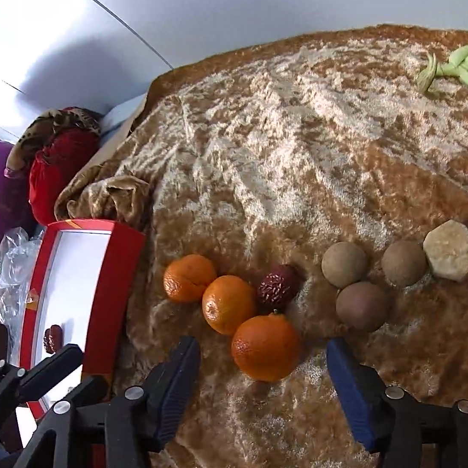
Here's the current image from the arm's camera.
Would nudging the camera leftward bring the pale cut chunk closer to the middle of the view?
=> No
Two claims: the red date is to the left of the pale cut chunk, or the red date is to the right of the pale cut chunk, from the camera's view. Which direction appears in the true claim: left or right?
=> Left
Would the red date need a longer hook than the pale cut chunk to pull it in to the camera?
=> Yes
